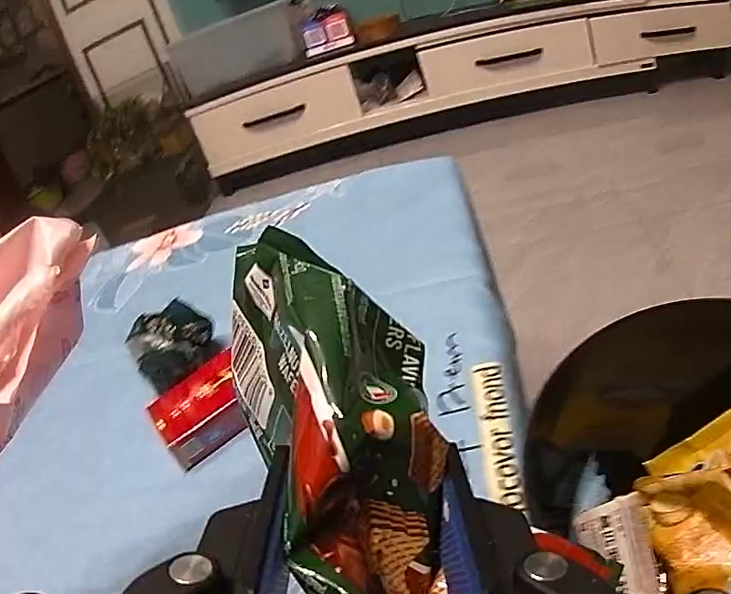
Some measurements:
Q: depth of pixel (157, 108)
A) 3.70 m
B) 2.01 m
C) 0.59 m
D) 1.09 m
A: B)
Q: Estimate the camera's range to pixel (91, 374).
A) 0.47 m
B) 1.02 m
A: A)
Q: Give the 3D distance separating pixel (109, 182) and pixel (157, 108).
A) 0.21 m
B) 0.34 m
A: B)
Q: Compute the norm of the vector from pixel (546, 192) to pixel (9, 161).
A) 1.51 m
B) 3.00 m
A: B)
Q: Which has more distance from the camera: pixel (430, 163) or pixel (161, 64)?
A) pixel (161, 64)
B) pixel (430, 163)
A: A)
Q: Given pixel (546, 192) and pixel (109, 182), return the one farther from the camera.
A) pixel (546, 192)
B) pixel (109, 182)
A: B)
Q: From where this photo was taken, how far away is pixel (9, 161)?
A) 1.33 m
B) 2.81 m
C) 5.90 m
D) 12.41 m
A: B)
